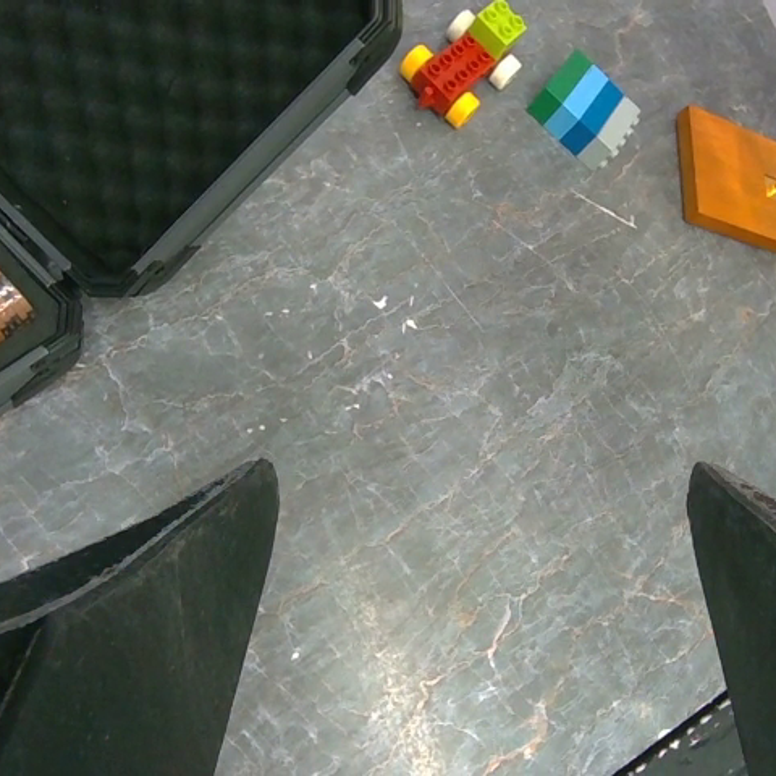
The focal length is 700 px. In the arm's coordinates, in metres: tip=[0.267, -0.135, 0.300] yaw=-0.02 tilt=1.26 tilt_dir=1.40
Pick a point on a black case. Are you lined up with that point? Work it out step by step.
Black case: at (113, 112)
Where the gripper would land if it went straight down: (268, 577)
Error right in the image ≈ -0.111 m
Error up in the image ≈ 0.213 m
Image right, in the arm's axes = (cos(yaw), sin(yaw)) = (cos(-0.02), sin(-0.02)) = (1.000, -0.020)
Image up, in the arm's axes = (-sin(yaw), cos(yaw)) = (0.020, 1.000)
Move = error right × image right + error up × image up = -0.111 × (1.000, -0.020) + 0.213 × (0.020, 1.000) = (-0.107, 0.215) m
Target = tip + move = (0.267, -0.135) + (-0.107, 0.215) = (0.160, 0.080) m
Length of the move = √((-0.107)² + 0.215²) = 0.240 m
Lined up (within 0.02 m)? 0.240 ≥ 0.02, so no
